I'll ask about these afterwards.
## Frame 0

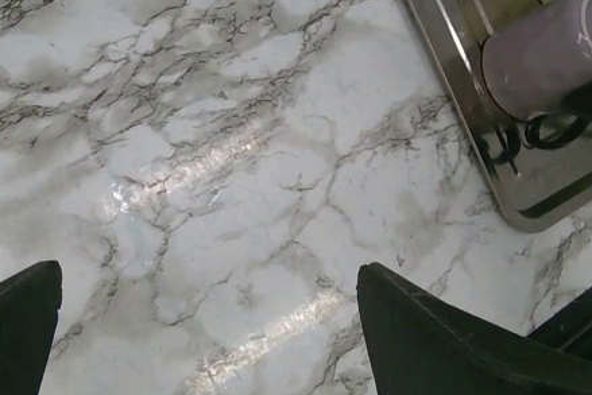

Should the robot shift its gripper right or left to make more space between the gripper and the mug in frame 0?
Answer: Left
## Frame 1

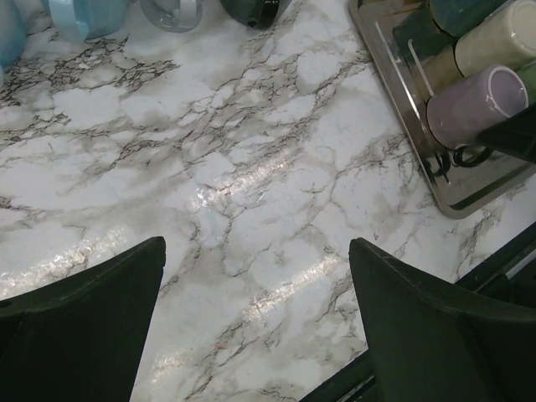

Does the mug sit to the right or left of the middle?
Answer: Right
